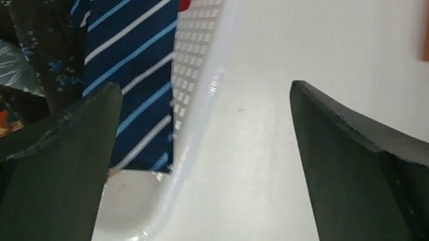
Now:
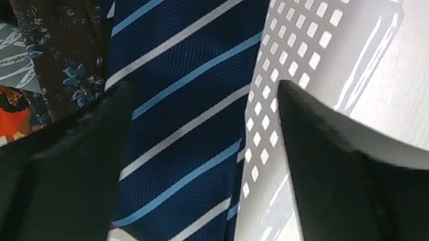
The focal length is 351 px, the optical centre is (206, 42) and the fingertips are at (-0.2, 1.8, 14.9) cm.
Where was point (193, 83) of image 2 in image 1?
[141, 51]
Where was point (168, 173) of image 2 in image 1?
[124, 109]
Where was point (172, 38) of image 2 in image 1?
[127, 27]
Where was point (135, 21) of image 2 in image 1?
[103, 21]
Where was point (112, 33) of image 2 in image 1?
[88, 30]
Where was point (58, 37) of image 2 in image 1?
[44, 43]
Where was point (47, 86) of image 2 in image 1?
[39, 72]
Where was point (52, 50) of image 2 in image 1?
[40, 52]
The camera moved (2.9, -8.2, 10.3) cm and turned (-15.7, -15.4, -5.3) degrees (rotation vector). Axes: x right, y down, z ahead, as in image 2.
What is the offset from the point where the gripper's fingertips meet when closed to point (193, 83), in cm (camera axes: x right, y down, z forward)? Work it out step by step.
Same point in image 1: (141, 51)
Lens distortion: small
Without the rotation = (141, 51) rotated by (15.7, 15.4, 5.3) degrees = (240, -49)
Shift in y = -49 - 83 = -132 px
Pixels from centre = -49 - 42 = -91 px
Depth = (focal length × move down - pixels from centre × move ahead) / shift = (351 × (-8.2) - (-91) × 10.3) / (-132) = (-2878.2 - (-937.3)) / (-132) = -1940.9 / (-132) = 14.7 cm
Right of the camera = (x - centre x) × depth / focal length = (193 - 206) × 14.7 / 351 = -0.5 cm
Down from the camera = (y - centre y) × depth / focal length = (83 - 42) × 14.7 / 351 = 1.7 cm
From the fingertips = (right, down, depth) - fingertips = (-0.5, 1.7, 14.7) - (-0.2, 1.8, 14.9) = (-0.3, -0.1, -0.2) cm
If I closed now, would that point be between the fingertips? yes
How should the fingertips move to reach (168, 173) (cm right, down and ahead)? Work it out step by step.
Same point in image 1: (124, 109)
Lens distortion: small
Without the rotation = (124, 109) rotated by (15.7, 15.4, 5.3) degrees = (219, 8)
Shift in y = 8 - 173 = -165 px
Pixels from centre = 8 - 42 = -34 px
Depth = (focal length × move down - pixels from centre × move ahead) / shift = (351 × (-8.2) - (-34) × 10.3) / (-165) = (-2878.2 - (-350.2)) / (-165) = -2528 / (-165) = 15.3 cm
Right of the camera = (x - centre x) × depth / focal length = (168 - 206) × 15.3 / 351 = -1.7 cm
Down from the camera = (y - centre y) × depth / focal length = (173 - 42) × 15.3 / 351 = 5.7 cm
From the fingertips = (right, down, depth) - fingertips = (-1.7, 5.7, 15.3) - (-0.2, 1.8, 14.9) = (-1.5, 3.9, 0.4) cm
If I closed now, would that point be between the fingertips? no
